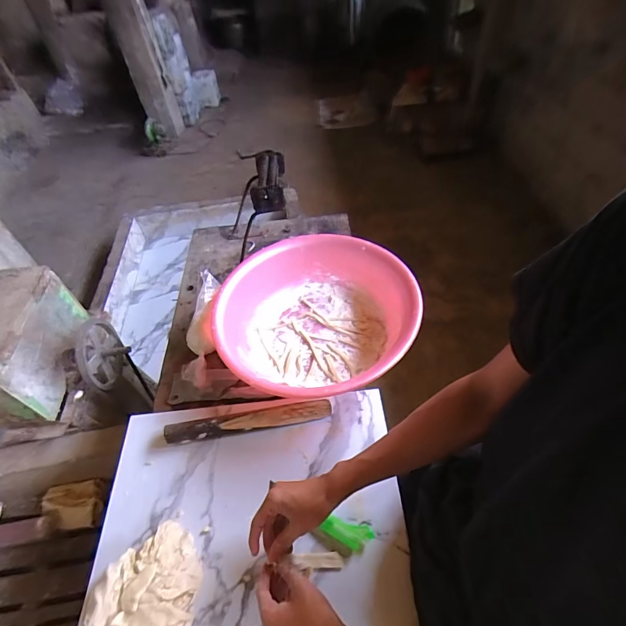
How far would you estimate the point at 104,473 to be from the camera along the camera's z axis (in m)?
1.00

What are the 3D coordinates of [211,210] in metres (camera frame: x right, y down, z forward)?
(-0.658, -0.665, 2.408)

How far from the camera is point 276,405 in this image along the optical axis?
2.316ft

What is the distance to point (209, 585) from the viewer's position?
55.1cm

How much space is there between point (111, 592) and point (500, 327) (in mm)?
1754

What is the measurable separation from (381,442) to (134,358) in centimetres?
168.7

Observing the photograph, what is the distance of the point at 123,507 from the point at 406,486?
0.47 meters

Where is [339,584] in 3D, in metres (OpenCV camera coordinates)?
(0.038, 0.391, 0.535)

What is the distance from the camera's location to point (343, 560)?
1.814 feet

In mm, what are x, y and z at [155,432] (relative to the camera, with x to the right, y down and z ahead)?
(-302, 229, 715)

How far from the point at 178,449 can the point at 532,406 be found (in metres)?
0.60

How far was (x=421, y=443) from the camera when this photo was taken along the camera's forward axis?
0.47 m

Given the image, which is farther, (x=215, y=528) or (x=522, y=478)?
(x=215, y=528)

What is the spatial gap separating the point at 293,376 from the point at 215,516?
286 millimetres

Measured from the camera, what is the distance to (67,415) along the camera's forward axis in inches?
38.21

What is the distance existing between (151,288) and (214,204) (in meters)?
0.66

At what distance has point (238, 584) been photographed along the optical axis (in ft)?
1.80

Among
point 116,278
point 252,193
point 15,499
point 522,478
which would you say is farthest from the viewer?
point 116,278

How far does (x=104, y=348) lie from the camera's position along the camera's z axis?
1021 mm

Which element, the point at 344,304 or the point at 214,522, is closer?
the point at 214,522

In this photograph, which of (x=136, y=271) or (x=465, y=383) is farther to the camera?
(x=136, y=271)

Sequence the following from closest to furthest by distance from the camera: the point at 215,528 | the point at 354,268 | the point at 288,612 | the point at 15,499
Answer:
1. the point at 288,612
2. the point at 215,528
3. the point at 354,268
4. the point at 15,499

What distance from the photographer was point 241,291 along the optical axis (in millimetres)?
861
